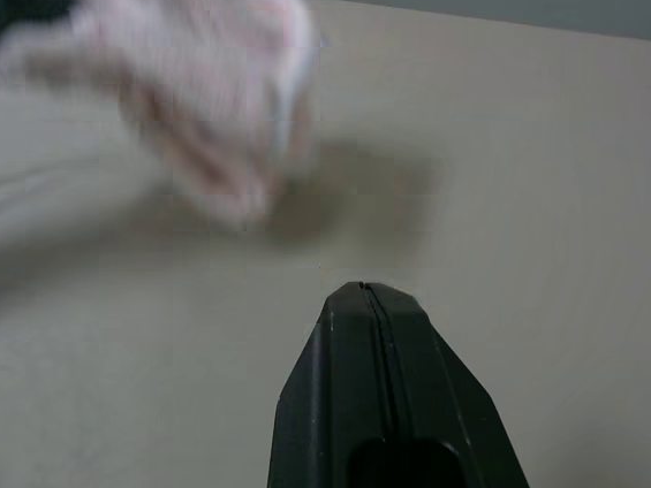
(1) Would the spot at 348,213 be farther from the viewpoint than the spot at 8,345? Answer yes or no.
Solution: Yes.
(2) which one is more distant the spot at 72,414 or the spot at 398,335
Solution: The spot at 72,414.
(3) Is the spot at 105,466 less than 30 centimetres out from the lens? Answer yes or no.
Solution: Yes.
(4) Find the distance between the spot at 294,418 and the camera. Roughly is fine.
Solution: 6 centimetres.
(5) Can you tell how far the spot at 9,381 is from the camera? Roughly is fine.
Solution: 20 centimetres.
